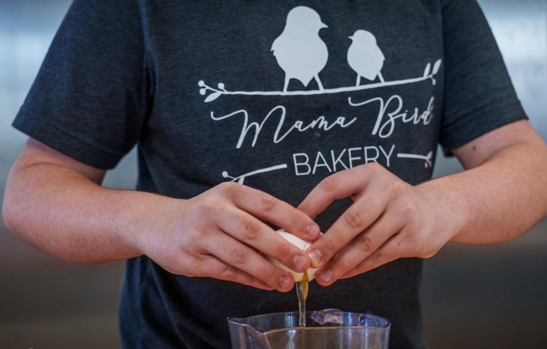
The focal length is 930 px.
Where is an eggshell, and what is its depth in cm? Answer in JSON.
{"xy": [299, 246], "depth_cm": 85.9}
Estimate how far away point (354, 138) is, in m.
1.079
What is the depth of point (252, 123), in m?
1.054
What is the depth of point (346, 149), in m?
1.073
